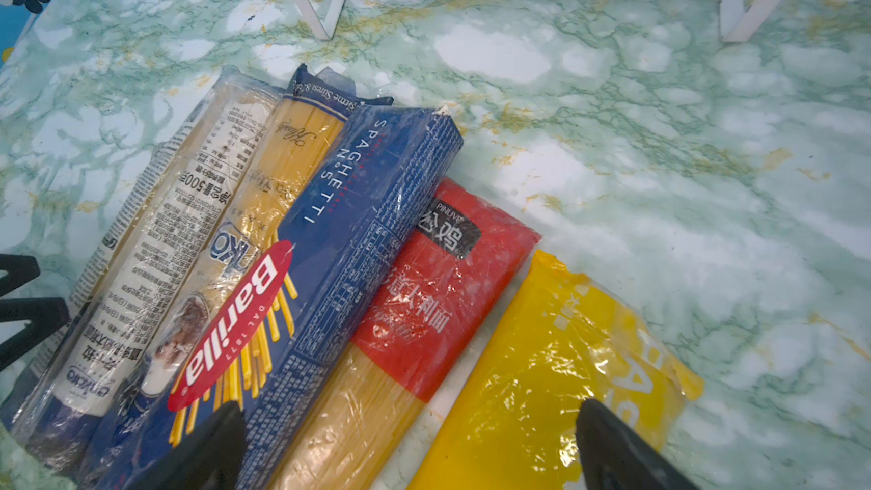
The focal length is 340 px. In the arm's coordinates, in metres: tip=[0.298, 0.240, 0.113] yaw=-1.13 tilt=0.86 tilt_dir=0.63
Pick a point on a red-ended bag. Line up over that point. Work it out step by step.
Red-ended bag: pixel (448, 265)
Spot straight below the gripper: (447, 390)
Offset right in the image ≈ 0.008 m
Offset up in the image ≈ 0.058 m
Image right, in the arm's axes = (cos(yaw), sin(yaw)) = (cos(-1.13), sin(-1.13)) = (0.427, -0.904)
Image up, in the arm's axes = (-sin(yaw), cos(yaw)) = (0.904, 0.427)
Move = offset right * image right + offset up * image up = 0.008 * (0.427, -0.904) + 0.058 * (0.904, 0.427) = (0.056, 0.018) m
Goal = tip + move = (0.298, 0.240) + (0.056, 0.018) = (0.354, 0.258) m
Length of the move = sqrt(0.056^2 + 0.018^2) = 0.059 m
Lined up to begin with (within 0.02 m)? 0.059 >= 0.02, so no
